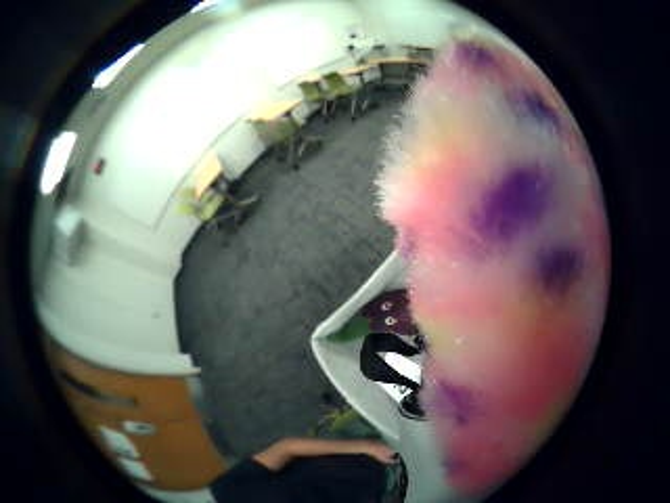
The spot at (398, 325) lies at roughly 27.3 cm from the camera.
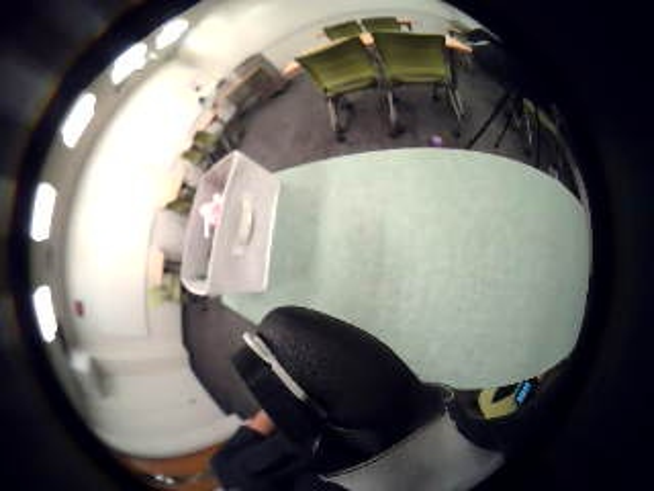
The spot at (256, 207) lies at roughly 37.8 cm from the camera.
